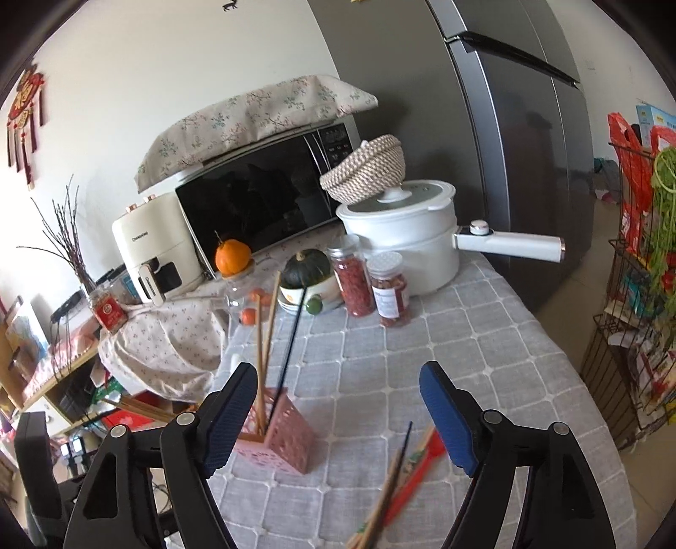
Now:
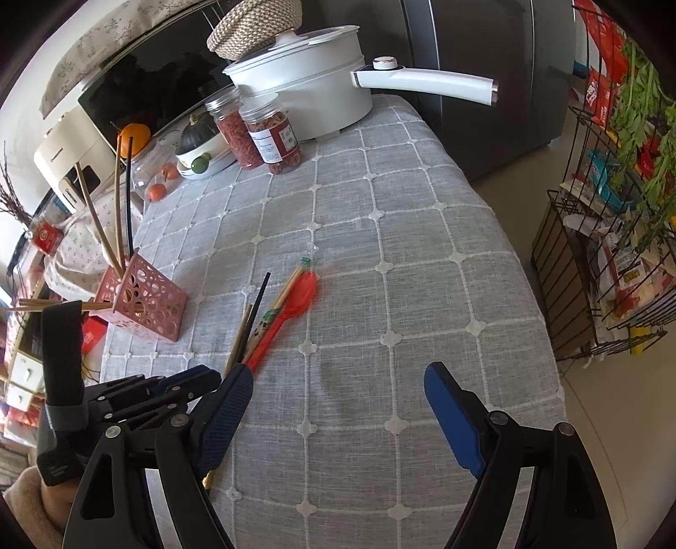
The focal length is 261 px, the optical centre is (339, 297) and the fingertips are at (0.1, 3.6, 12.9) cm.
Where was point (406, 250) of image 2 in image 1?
[515, 397]
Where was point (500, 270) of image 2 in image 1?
[578, 400]
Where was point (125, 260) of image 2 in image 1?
[270, 397]
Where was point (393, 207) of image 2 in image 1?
[499, 363]
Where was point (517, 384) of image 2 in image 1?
[596, 471]
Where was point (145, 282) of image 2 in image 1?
[288, 421]
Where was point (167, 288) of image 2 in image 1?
[302, 427]
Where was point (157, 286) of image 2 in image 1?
[296, 425]
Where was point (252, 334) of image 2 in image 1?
[402, 472]
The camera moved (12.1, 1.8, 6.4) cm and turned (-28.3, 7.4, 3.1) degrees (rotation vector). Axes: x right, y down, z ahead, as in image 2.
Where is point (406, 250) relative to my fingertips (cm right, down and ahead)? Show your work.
In image 1: (515, 397)
Lens distortion: too large to triangulate
Depth by eye ~ 24.1 cm
Right of the camera ~ 6.4 cm
Down from the camera ~ -4.5 cm
From the fingertips = (right, down, depth) - fingertips = (6.4, -4.5, 24.1) - (0.1, 3.6, 12.9) = (6.3, -8.1, 11.2) cm
Would closing now pinch that exact spot? no
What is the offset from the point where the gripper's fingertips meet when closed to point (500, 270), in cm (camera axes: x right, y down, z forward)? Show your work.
In image 1: (578, 400)
Lens distortion: too large to triangulate
Depth by eye ~ 20.6 cm
Right of the camera ~ 14.8 cm
Down from the camera ~ -2.5 cm
From the fingertips = (right, down, depth) - fingertips = (14.8, -2.5, 20.6) - (0.1, 3.6, 12.9) = (14.7, -6.1, 7.7) cm
Would closing now pinch that exact spot? no
